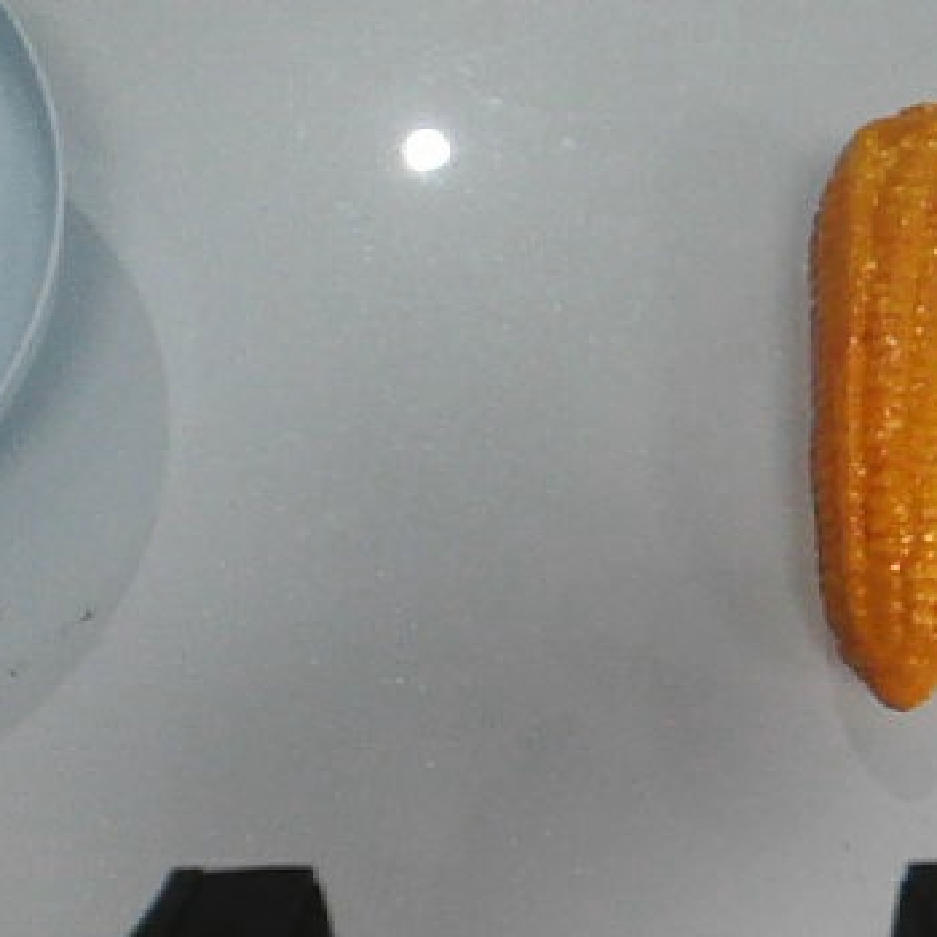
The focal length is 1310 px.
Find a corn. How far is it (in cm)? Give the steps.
Pixel: (914, 255)
Edge pixels: (883, 701), (925, 106)
Span in the image = √((925 - 883)² + (701 - 106)²) = 596 px
True span ≈ 13.5 cm
Distance from the camera = focal length · true span / span in the image = 1310 · 13.5 / 596 = 29.7 cm
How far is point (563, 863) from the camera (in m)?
0.304
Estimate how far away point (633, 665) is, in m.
0.314
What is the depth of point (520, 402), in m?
0.329
